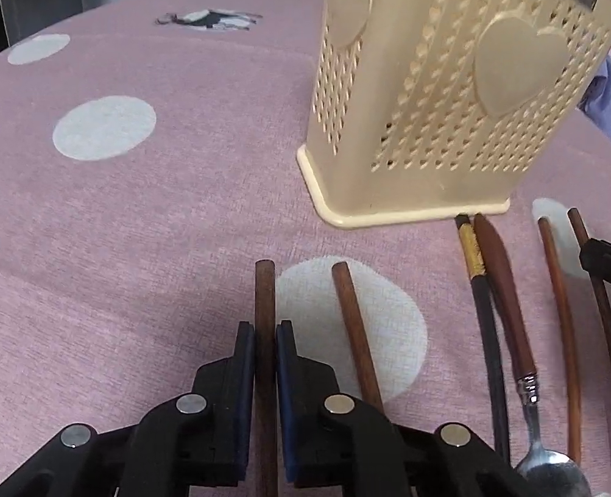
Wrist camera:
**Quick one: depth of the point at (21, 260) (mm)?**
138 mm

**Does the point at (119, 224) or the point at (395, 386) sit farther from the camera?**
the point at (119, 224)

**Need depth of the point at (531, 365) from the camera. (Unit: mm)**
144 mm

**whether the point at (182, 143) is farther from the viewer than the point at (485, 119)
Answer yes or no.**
yes

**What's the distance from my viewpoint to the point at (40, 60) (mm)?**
247 mm

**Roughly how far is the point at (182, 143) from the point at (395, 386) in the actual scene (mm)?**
168 mm

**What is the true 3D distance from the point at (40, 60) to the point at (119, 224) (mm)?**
238 mm

